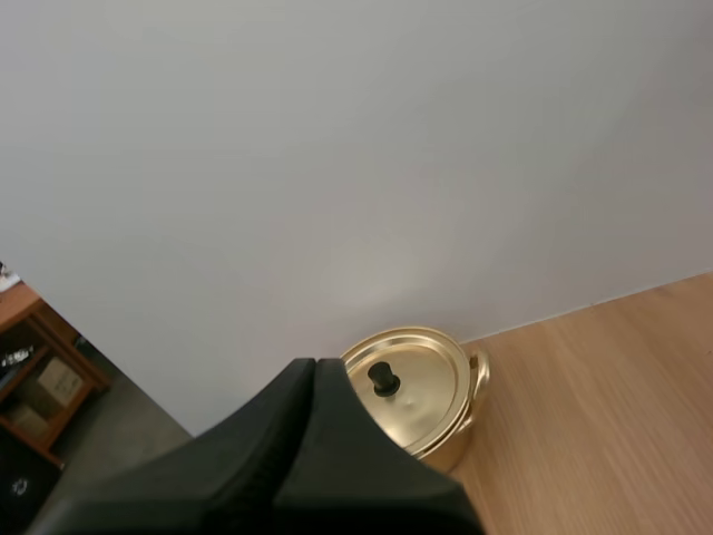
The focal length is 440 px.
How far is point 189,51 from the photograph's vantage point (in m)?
0.365

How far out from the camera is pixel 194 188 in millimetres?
434

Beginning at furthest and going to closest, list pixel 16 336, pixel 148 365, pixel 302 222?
1. pixel 16 336
2. pixel 148 365
3. pixel 302 222

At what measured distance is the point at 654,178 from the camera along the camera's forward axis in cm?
42.2

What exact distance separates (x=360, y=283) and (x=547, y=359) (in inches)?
8.80

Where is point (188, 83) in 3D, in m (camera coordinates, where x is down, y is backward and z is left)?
(-0.162, -0.379, 0.155)

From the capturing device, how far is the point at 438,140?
40.6 cm

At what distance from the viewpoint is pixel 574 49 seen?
0.361 meters

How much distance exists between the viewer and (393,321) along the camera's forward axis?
532 mm

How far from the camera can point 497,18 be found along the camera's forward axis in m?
0.352

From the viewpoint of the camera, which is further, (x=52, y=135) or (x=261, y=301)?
(x=261, y=301)

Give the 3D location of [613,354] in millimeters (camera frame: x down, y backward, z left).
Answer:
(92, -447, -258)

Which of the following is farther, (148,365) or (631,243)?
(148,365)

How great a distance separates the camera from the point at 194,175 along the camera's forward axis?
42.6cm

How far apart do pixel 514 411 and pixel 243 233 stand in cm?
33.7

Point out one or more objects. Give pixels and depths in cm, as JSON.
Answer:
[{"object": "small black knob", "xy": [386, 378], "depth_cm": 42.1}]

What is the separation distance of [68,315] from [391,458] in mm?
595

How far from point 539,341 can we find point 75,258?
53.6cm
